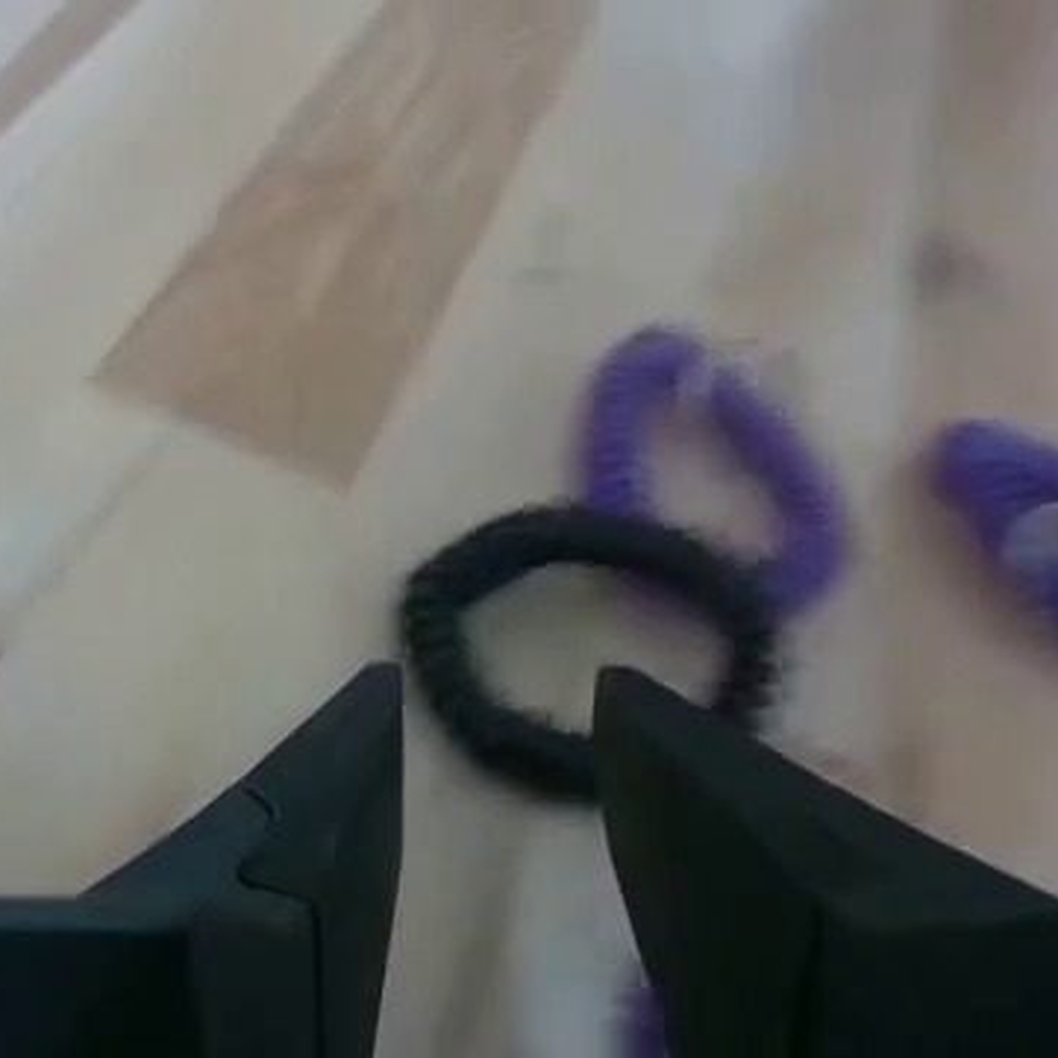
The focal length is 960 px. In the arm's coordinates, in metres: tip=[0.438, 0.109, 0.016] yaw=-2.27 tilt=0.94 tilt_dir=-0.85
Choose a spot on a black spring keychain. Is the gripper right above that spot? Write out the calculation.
Black spring keychain: pixel (539, 753)
Spot straight below the gripper: (441, 774)
Error right in the image ~ 0.012 m
Error up in the image ~ 0.002 m
Image right, in the arm's axes = (cos(yaw), sin(yaw)) = (cos(-2.27), sin(-2.27)) = (-0.644, -0.765)
Image up, in the arm's axes = (-sin(yaw), cos(yaw)) = (0.765, -0.644)
Move = error right * image right + error up * image up = 0.012 * (-0.644, -0.765) + 0.002 * (0.765, -0.644) = (-0.006, -0.010) m
Goal = tip + move = (0.438, 0.109) + (-0.006, -0.010) = (0.432, 0.099) m
Length of the move = sqrt((-0.006)**2 + (-0.010)**2) = 0.012 m
Lined up (within 0.02 m)? 0.012 < 0.02, so yes
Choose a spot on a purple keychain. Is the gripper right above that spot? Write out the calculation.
Purple keychain: pixel (1047, 509)
Spot straight below the gripper: (441, 774)
Error right in the image ~ 0.112 m
Error up in the image ~ 0.054 m
Image right, in the arm's axes = (cos(yaw), sin(yaw)) = (cos(-2.27), sin(-2.27)) = (-0.644, -0.765)
Image up, in the arm's axes = (-sin(yaw), cos(yaw)) = (0.765, -0.644)
Move = error right * image right + error up * image up = 0.112 * (-0.644, -0.765) + 0.054 * (0.765, -0.644) = (-0.031, -0.120) m
Goal = tip + move = (0.438, 0.109) + (-0.031, -0.120) = (0.407, -0.011) m
Length of the move = sqrt((-0.031)**2 + (-0.120)**2) = 0.124 m
Lined up (within 0.02 m)? 0.124 >= 0.02, so no
